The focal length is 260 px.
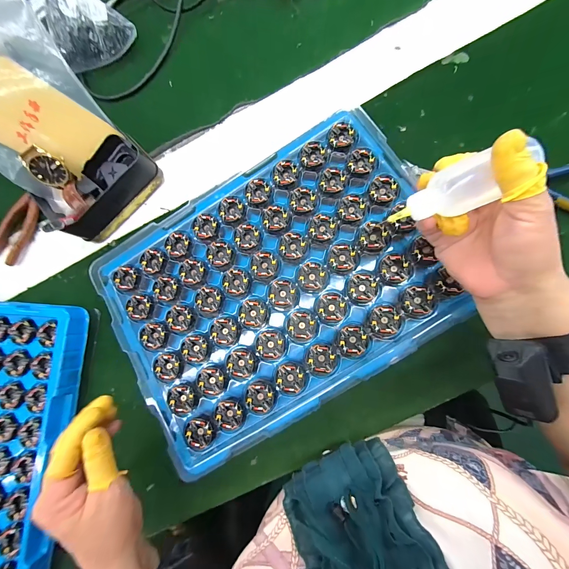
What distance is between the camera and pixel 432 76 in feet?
1.089

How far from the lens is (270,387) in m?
0.279

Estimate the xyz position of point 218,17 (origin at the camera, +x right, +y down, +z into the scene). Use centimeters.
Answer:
(-9.8, -39.7, 39.3)

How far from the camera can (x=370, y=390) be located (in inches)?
11.50

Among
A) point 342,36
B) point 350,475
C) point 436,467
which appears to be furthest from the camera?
point 342,36

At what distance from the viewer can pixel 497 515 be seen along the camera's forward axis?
165 mm

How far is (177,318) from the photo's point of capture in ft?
1.000

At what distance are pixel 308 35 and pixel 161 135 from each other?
0.248 metres

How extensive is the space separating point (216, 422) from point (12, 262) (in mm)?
376

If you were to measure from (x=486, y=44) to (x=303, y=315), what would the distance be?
398 mm

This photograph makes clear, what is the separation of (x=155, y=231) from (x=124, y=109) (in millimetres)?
203

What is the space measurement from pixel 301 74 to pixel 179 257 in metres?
0.300

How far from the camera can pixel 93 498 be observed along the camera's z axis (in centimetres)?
21.6

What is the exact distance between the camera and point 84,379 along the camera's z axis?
327 mm

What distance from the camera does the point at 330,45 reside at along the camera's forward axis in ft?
1.187

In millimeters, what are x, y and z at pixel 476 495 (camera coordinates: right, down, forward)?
(129, 142, 177)

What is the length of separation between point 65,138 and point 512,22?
554 mm

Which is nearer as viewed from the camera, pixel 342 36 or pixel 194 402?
pixel 194 402

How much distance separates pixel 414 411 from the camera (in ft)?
0.927

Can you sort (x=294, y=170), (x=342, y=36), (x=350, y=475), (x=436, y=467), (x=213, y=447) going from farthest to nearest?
1. (x=342, y=36)
2. (x=294, y=170)
3. (x=213, y=447)
4. (x=350, y=475)
5. (x=436, y=467)

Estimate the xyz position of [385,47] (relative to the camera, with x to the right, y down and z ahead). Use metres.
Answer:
(0.133, -0.311, 0.347)

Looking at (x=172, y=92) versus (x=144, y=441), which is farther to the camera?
(x=172, y=92)

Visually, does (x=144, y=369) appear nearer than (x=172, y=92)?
Yes
